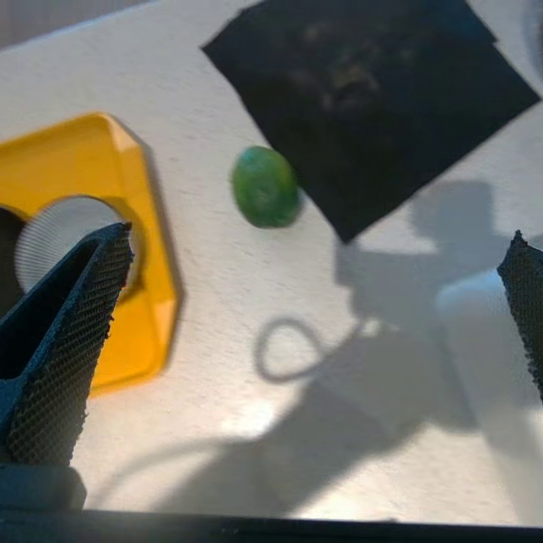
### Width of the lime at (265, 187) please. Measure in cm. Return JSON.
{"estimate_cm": 6.1}

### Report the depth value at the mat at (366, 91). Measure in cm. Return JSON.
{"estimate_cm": 48.8}

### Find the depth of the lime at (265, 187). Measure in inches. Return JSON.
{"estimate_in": 17.3}

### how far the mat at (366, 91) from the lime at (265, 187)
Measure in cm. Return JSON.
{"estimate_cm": 15.2}

